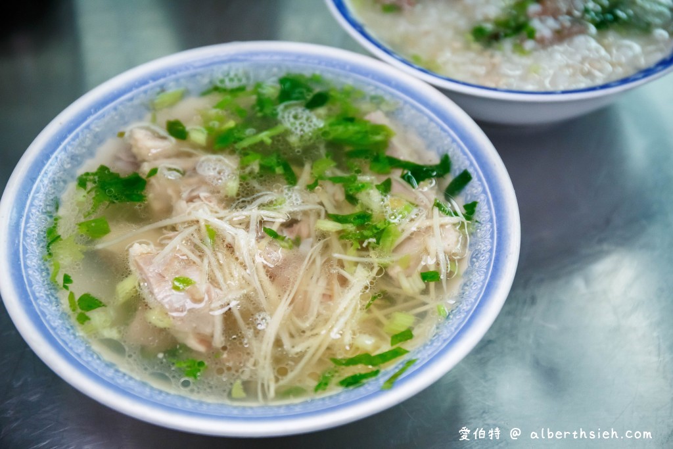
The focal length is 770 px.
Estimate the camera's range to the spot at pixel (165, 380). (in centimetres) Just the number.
22.5

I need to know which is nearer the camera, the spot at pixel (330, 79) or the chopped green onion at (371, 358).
chopped green onion at (371, 358)

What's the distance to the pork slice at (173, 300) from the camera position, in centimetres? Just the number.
23.9

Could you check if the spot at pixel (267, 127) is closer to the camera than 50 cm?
Yes

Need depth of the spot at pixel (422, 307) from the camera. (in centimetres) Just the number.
24.6

